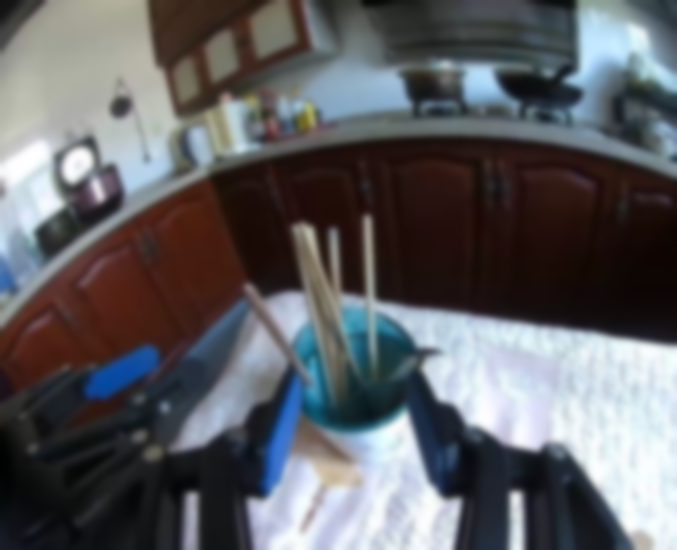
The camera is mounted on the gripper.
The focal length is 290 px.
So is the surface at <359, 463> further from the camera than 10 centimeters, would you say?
yes

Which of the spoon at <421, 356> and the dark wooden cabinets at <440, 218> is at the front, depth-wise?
the spoon

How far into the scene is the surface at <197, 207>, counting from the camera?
119.2 centimeters

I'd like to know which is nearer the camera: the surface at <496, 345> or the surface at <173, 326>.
the surface at <496, 345>

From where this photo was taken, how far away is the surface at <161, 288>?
107.0 centimeters

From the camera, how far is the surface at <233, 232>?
136.5 centimeters

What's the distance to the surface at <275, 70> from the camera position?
119.9 centimeters

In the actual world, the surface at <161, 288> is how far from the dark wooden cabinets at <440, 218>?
112.6 centimeters

